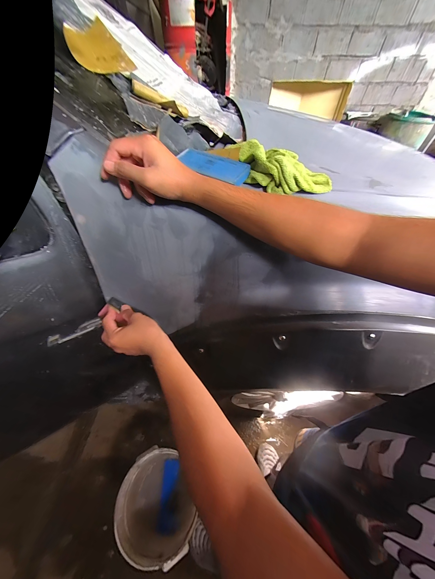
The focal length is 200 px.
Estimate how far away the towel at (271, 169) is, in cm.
38.4
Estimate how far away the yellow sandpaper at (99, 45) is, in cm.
42.1
